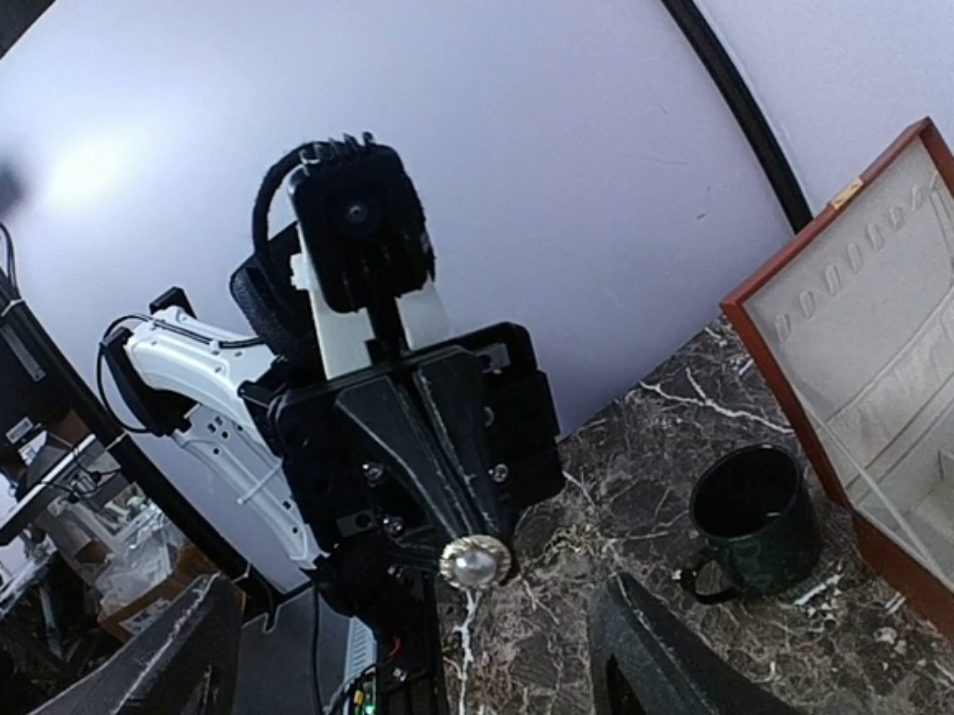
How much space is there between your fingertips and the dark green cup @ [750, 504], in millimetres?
The gap is 398 millimetres.
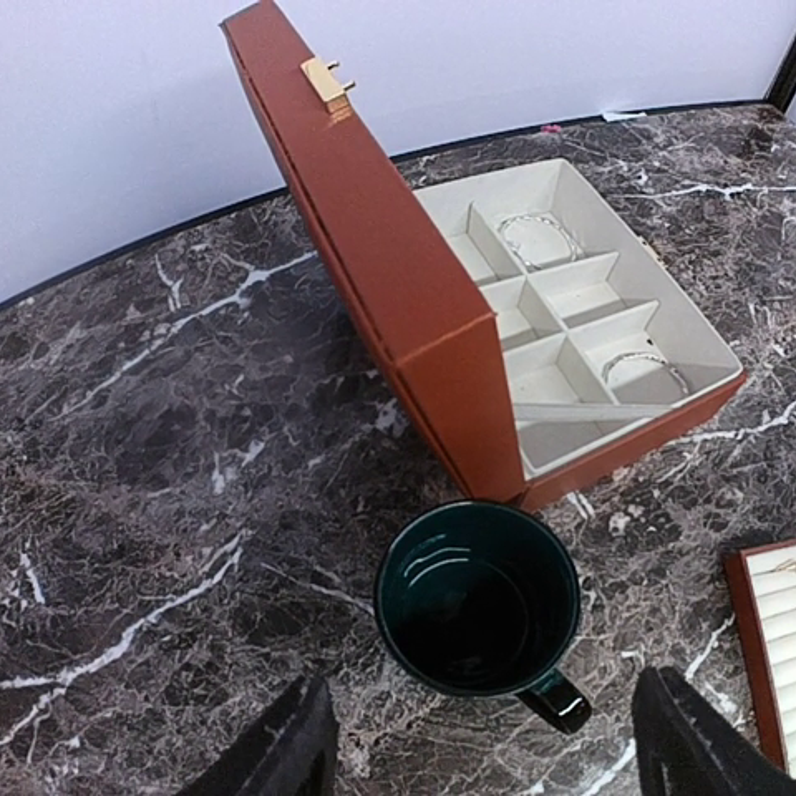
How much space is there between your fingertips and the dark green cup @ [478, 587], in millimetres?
The gap is 217 millimetres.
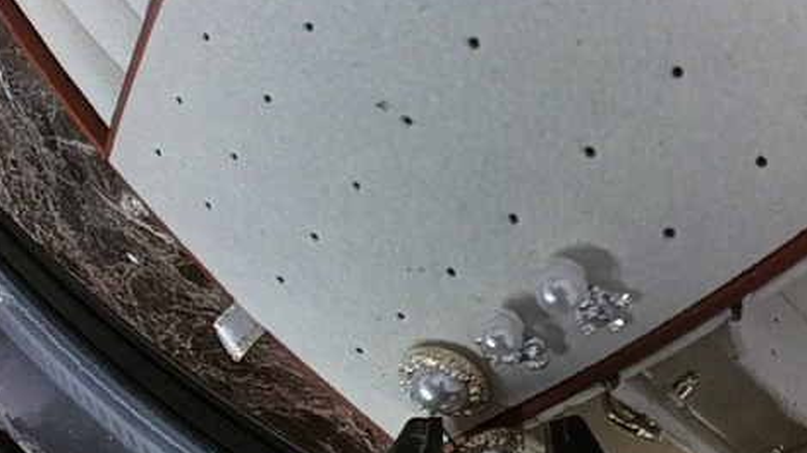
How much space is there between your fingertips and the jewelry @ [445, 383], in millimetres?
The gap is 17 millimetres.
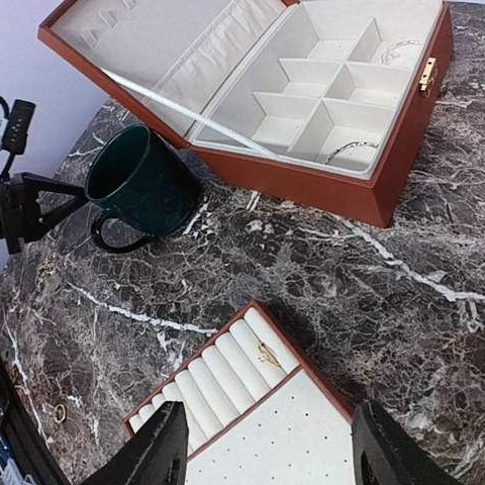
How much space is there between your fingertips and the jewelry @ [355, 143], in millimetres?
The gap is 246 millimetres.
